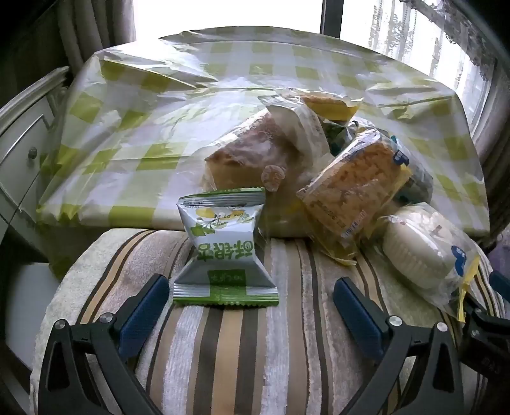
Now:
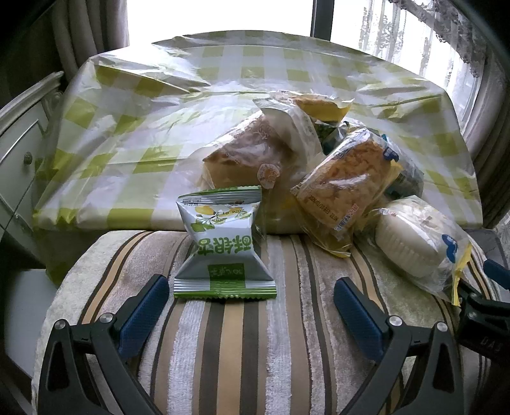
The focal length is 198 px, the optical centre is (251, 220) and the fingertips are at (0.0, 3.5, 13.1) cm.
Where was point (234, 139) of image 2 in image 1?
[237, 138]
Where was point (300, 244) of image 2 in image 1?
[305, 249]
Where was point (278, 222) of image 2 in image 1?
[283, 227]
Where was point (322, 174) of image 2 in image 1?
[330, 177]
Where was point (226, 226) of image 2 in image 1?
[228, 230]
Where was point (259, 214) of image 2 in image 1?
[262, 217]
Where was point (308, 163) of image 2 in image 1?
[315, 164]
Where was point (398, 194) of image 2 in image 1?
[406, 199]
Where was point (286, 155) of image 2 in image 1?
[292, 156]
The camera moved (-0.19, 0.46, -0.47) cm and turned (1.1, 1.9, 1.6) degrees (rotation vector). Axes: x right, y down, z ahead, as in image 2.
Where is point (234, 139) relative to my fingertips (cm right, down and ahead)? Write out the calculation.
Match in image 1: (237, 138)
Lens distortion: small
With the camera's turn undone = (237, 138) rotated by (-1.1, -1.9, -1.6) degrees = (228, 143)
Parallax in x = 228 - 234 = -6 px, too small to triangulate
Depth by eye ≈ 14.2 cm
Right of the camera ≈ -1.3 cm
Down from the camera ≈ -6.3 cm
From the fingertips = (right, down, depth) - fingertips = (-1.3, -6.3, 14.2) - (0.0, 3.5, 13.1) = (-1.3, -9.8, 1.1) cm
Between the fingers? no
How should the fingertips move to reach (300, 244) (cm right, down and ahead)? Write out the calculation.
Match in image 1: (305, 249)
Lens distortion: small
With the camera's turn undone = (305, 249) rotated by (-1.1, -1.9, -1.6) degrees = (299, 251)
Parallax in y = 251 - 244 = 7 px, too small to triangulate
Depth by eye ≈ 14.1 cm
Right of the camera = (x - centre x) * depth / focal length = (300 - 251) * 14.1 / 198 = 3.5 cm
Down from the camera = (y - centre y) * depth / focal length = (244 - 220) * 14.1 / 198 = 1.7 cm
From the fingertips = (right, down, depth) - fingertips = (3.5, 1.7, 14.1) - (0.0, 3.5, 13.1) = (3.5, -1.8, 1.0) cm
Between the fingers? maybe
